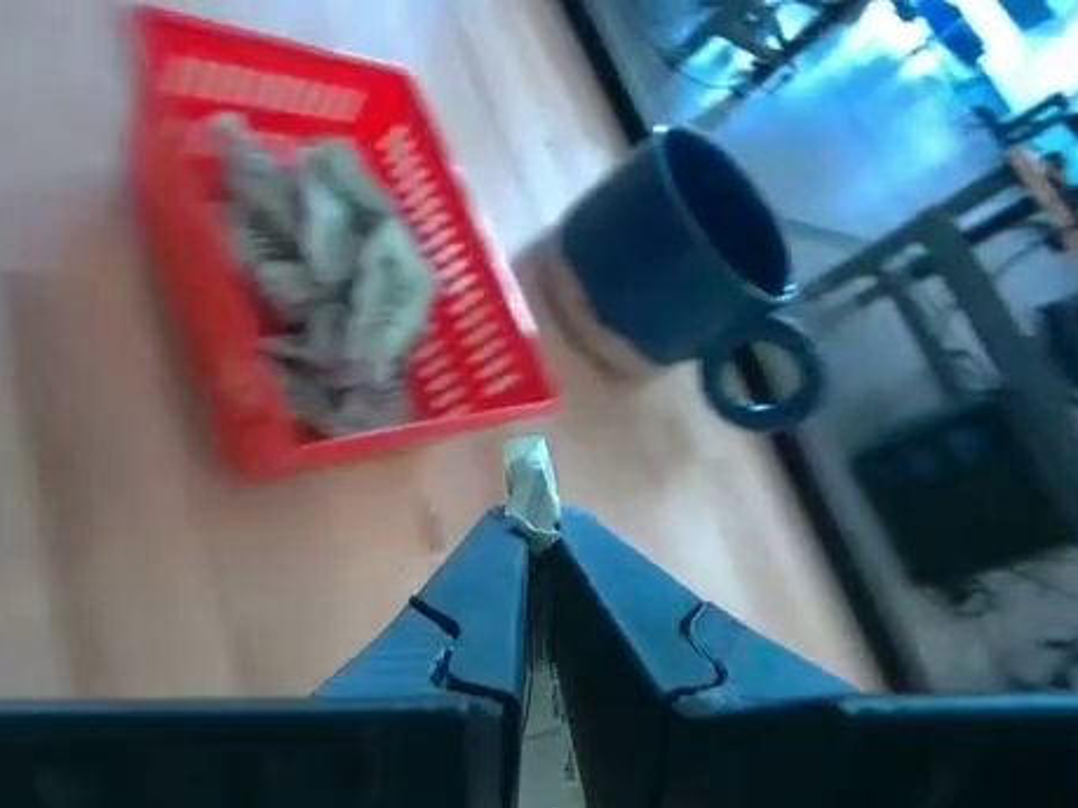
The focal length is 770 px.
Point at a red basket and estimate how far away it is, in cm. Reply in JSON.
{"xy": [308, 92], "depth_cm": 28.1}
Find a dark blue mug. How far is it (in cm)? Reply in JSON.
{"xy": [675, 245], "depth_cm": 33.9}
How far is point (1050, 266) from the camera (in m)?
2.637
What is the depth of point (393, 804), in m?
0.036
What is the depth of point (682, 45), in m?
3.175
